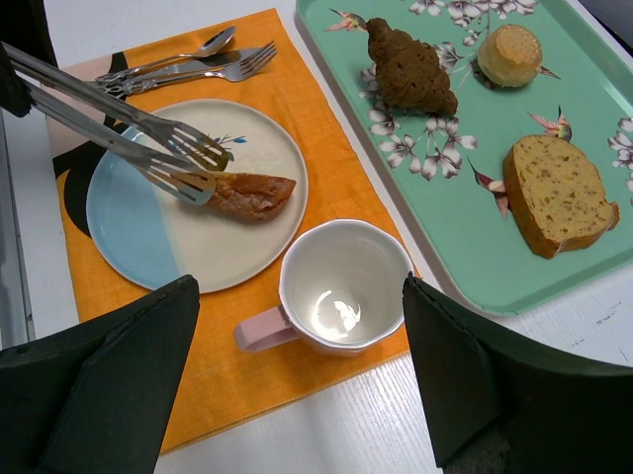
In this picture, how far from the camera is the orange mat near (248, 366)? Answer: 32 cm
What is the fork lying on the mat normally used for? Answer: It is normally used for picking up food and eating it.
Is the point at (189, 316) in front of the point at (279, 206), as seen from the camera? Answer: yes
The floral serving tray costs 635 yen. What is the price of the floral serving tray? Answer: 635 yen
At what distance from the camera does the plate near (130, 227) appear? Answer: 36 cm
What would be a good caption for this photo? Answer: Tongs hold a piece of food over a plate beside a mug and a green floral tray of baked goods.
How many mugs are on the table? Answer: There is one mug.
How far do you reckon the pink cup near (341, 286) is from the orange mat near (248, 366)? Answer: 10 cm
